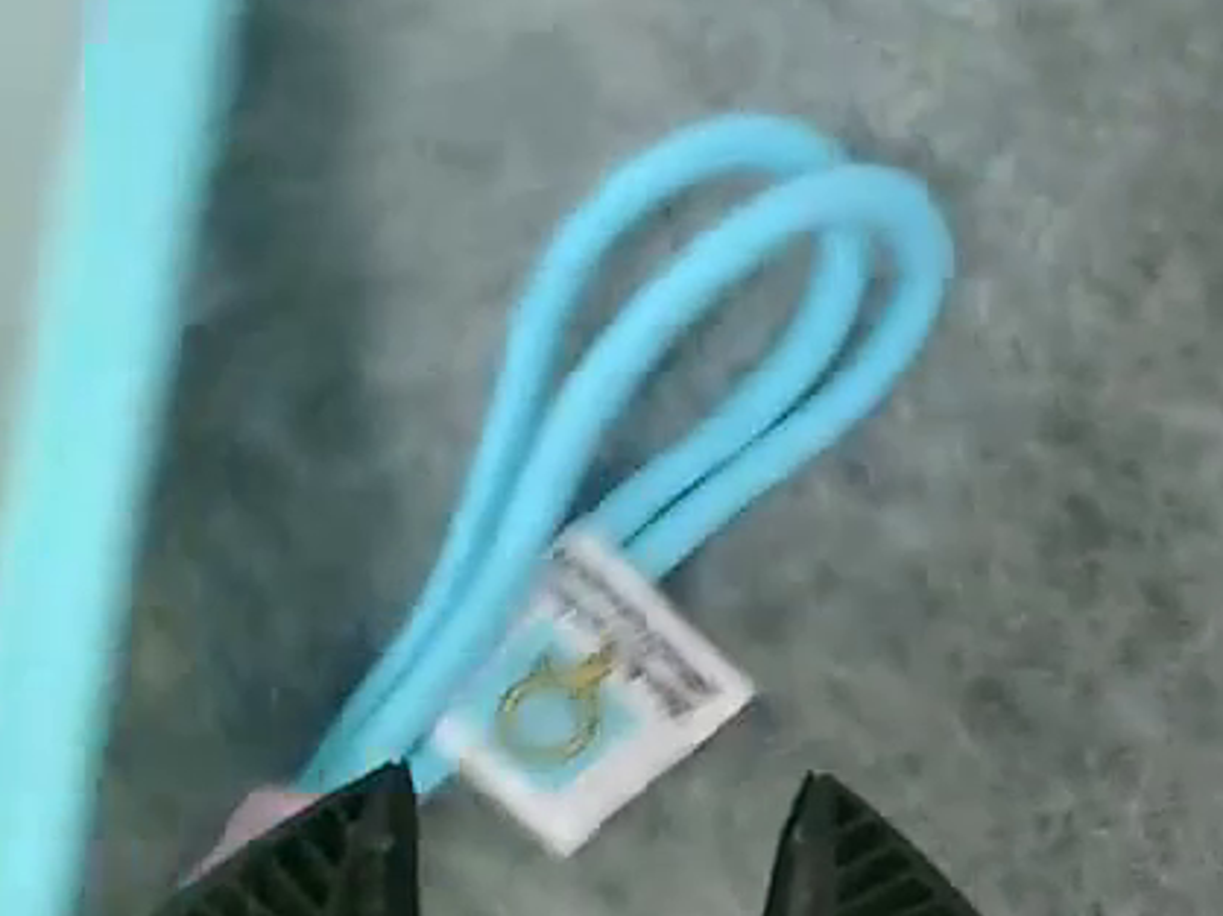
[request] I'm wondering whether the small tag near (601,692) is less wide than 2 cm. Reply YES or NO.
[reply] NO
